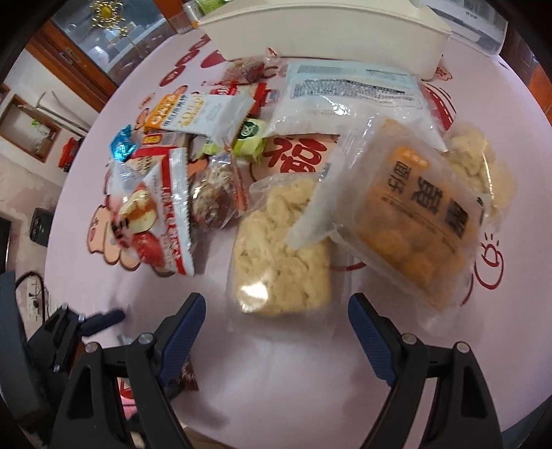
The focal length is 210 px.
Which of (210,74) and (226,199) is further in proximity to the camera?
(210,74)

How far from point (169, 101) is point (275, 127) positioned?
5.05 inches

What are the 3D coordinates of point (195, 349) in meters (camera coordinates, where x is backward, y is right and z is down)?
(-0.144, -0.065, 0.090)

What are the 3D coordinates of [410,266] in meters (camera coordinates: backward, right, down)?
(-0.091, 0.067, 0.014)

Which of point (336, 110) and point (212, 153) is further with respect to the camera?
point (212, 153)

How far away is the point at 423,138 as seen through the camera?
0.389 ft

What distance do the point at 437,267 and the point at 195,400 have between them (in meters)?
0.20

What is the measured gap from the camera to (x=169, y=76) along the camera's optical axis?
0.897ft

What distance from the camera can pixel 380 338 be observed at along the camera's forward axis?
0.239 feet

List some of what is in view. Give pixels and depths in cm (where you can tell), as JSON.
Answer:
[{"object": "orange snack packet", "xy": [406, 227], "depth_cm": 9.0}, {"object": "large clear bag", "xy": [345, 100]}, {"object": "white bin", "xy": [310, 31]}]

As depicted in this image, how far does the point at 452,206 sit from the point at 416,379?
87 mm

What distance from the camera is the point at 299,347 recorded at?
0.13m

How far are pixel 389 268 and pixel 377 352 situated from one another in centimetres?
4.2

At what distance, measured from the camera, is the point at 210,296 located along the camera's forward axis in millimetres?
152

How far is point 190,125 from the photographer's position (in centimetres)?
15.4

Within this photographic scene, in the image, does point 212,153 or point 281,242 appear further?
point 212,153

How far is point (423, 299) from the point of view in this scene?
92 mm

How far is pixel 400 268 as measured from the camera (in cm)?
9.3
